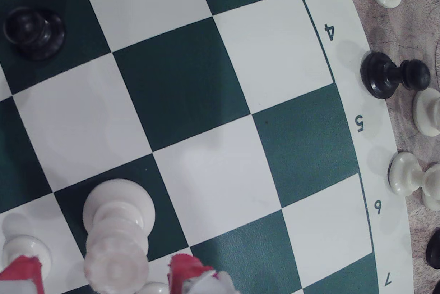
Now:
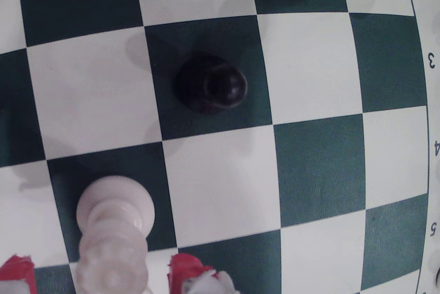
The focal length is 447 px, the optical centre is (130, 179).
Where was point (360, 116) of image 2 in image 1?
[215, 21]
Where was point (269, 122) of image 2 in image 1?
[111, 53]
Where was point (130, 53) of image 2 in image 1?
out of view
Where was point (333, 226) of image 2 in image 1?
[219, 142]
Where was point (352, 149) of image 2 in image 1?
[215, 56]
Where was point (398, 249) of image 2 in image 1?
[319, 155]
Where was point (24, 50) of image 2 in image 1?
out of view
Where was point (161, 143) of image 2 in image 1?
[14, 99]
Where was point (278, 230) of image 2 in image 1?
[154, 157]
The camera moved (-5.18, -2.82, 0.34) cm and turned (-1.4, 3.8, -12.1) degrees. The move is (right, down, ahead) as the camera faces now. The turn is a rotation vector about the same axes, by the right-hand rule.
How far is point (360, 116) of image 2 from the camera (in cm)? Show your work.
Match in image 1: (215, 21)
Lens distortion: too large to triangulate
Estimated depth: about 13.8 cm
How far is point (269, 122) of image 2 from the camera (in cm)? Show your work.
Match in image 1: (111, 53)
Lens distortion: too large to triangulate
Estimated depth: about 13.8 cm
